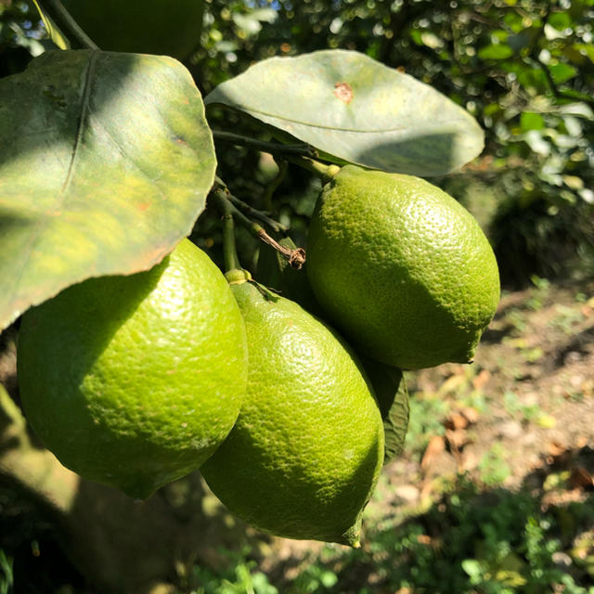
**Question:** Range to the green lemon at <298, 429>, in mm? A rough figure will do. Don't use digits.
**Answer:** two hundred twenty-two millimetres

**Question:** Range to the green leaf at <355, 110>, in mm? A rough figure will do. Don't use digits.
**Answer:** two hundred eighty-two millimetres

**Question:** Range to the lemon stem at <264, 145>, in mm? A rough figure will do. Don't use digits.
**Answer:** two hundred fifty-five millimetres

**Question:** Quick check: width of the lemon stem at <264, 145>, in mm? A rough figure will do. Don't use digits.
**Answer:** three millimetres

**Question:** Could a parallel gripper set to 81 millimetres close around the green lemon at <298, 429>?
**Answer:** yes

**Question:** Judging from the image, how far is the green lemon at <298, 429> from the green leaf at <355, 110>, in mm? A rough figure will do. Don't use digits.
**Answer:** one hundred twelve millimetres

